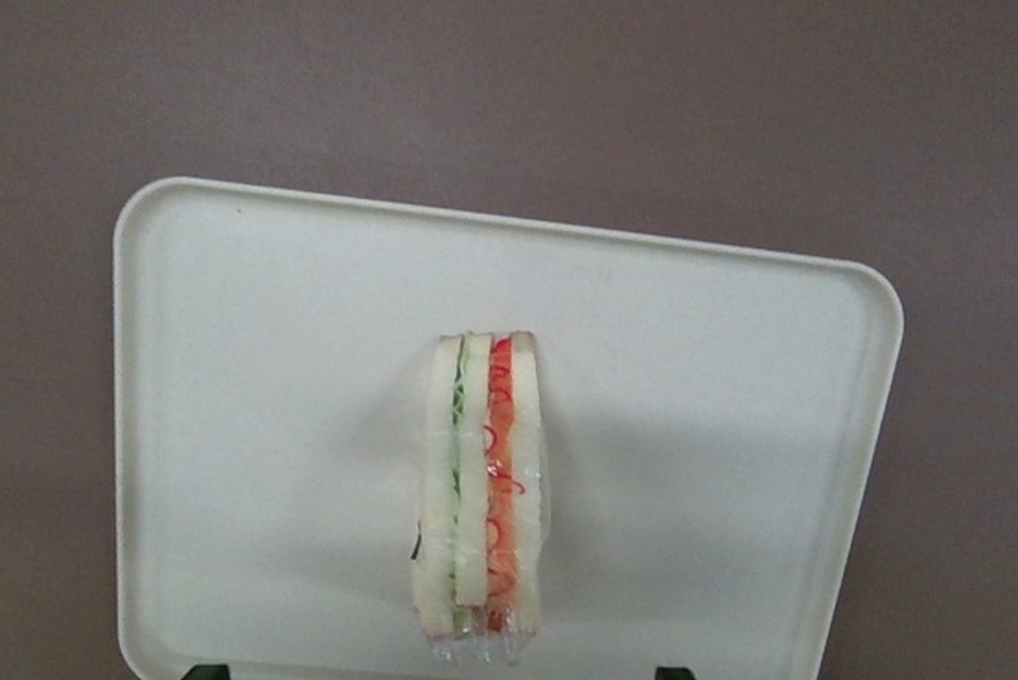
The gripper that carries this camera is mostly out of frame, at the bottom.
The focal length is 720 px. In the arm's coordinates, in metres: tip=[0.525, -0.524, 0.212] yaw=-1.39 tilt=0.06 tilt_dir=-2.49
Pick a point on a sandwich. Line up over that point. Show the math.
Sandwich: pixel (483, 494)
Going straight down, the gripper lands at: (462, 499)
Offset right in the image ≈ 0.009 m
Offset up in the image ≈ 0.001 m
Image right, in the arm's axes = (cos(yaw), sin(yaw)) = (cos(-1.39), sin(-1.39)) = (0.180, -0.984)
Image up, in the arm's axes = (-sin(yaw), cos(yaw)) = (0.984, 0.180)
Move = offset right * image right + offset up * image up = 0.009 * (0.180, -0.984) + 0.001 * (0.984, 0.180) = (0.003, -0.009) m
Target = tip + move = (0.525, -0.524) + (0.003, -0.009) = (0.528, -0.533) m
Length of the move = sqrt(0.003^2 + (-0.009)^2) = 0.009 m
Lined up before the move (within 0.02 m)? 0.009 < 0.02, so yes
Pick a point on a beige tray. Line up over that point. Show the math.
Beige tray: pixel (256, 363)
Going straight down, the gripper lands at: (462, 499)
Offset right in the image ≈ -0.101 m
Offset up in the image ≈ 0.051 m
Image right, in the arm's axes = (cos(yaw), sin(yaw)) = (cos(-1.39), sin(-1.39)) = (0.180, -0.984)
Image up, in the arm's axes = (-sin(yaw), cos(yaw)) = (0.984, 0.180)
Move = offset right * image right + offset up * image up = -0.101 * (0.180, -0.984) + 0.051 * (0.984, 0.180) = (0.032, 0.109) m
Target = tip + move = (0.525, -0.524) + (0.032, 0.109) = (0.557, -0.415) m
Length of the move = sqrt(0.032^2 + 0.109^2) = 0.114 m
Lined up before the move (within 0.02 m)? 0.114 >= 0.02, so no
